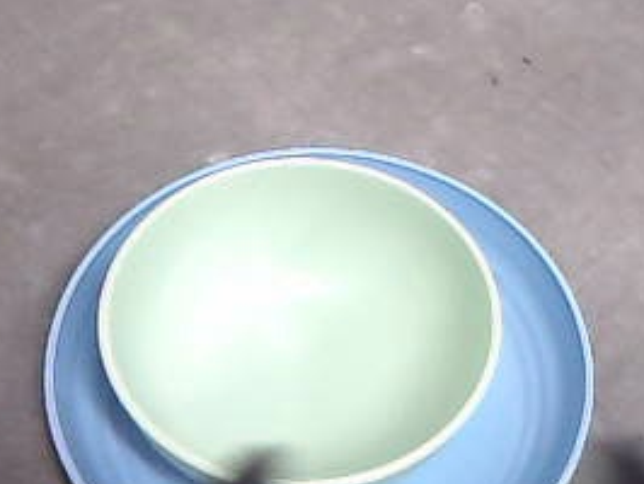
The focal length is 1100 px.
Find the distance between pixel (127,168) and the bowl at (301,320). Measure in cm. Tell me briefly.
Looks like 11.4 cm.

camera to pixel (177,100) distance pls
Measure in cm. Tell me briefly.
The camera is 52.0 cm from pixel (177,100).

Distance of the bowl at (301,320) from the lens? Measure in cm. Tell me briefly.
About 43.8 cm.

What's the distance from my viewpoint to pixel (73,248)? Measure in cm. Tell me briefly.
46.5 cm from the camera.

Is it pixel (570,422) or pixel (127,168) that's farther from the camera? Tell me briefly.
Pixel (127,168) is farther.

